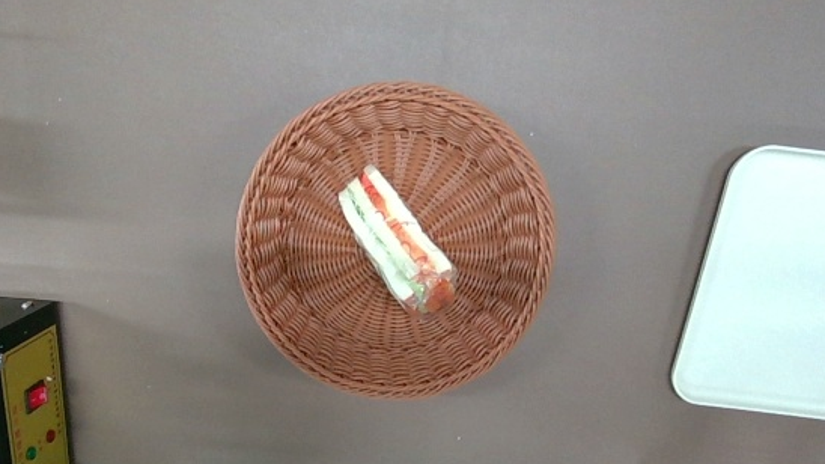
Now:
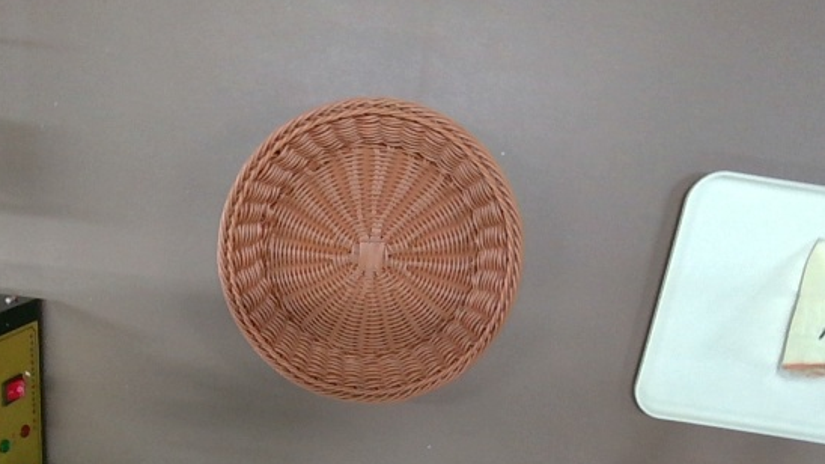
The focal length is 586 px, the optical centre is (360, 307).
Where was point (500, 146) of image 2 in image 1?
[528, 127]
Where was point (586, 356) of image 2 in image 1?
[621, 342]
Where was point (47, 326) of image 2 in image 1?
[66, 328]
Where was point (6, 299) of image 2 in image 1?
[23, 304]
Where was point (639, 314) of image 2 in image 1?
[676, 297]
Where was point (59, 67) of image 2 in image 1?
[61, 60]
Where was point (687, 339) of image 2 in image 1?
[727, 323]
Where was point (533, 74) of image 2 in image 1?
[563, 47]
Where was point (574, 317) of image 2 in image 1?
[608, 303]
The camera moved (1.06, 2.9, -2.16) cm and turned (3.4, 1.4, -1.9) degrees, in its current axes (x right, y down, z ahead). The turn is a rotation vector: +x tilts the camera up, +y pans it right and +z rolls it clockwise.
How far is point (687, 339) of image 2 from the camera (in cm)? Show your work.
Match in image 1: (727, 323)
Lens distortion: small
Corrected for the turn = (727, 323) rotated by (-3.4, -1.4, 1.9) degrees = (707, 369)
Shift in y = 369 − 339 = 30 px
Pixels from centre = 369 − 307 = 62 px
Depth = (focal length × move down − pixels from centre × move ahead) ÷ shift = (586 × 2.9 − 62 × (-2.16)) ÷ 30 = (1699.4 − (-133.92)) ÷ 30 = 1833.32 ÷ 30 = 61.1 cm
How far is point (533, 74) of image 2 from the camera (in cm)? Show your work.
Match in image 1: (563, 47)
Lens distortion: small
Corrected for the turn = (563, 47) rotated by (-3.4, -1.4, 1.9) degrees = (550, 96)
Shift in y = 96 − 74 = 22 px
Pixels from centre = 96 − 307 = -211 px
Depth = (focal length × move down − pixels from centre × move ahead) ÷ shift = (586 × 2.9 − (-211) × (-2.16)) ÷ 22 = (1699.4 − 455.76) ÷ 22 = 1243.64 ÷ 22 = 56.5 cm
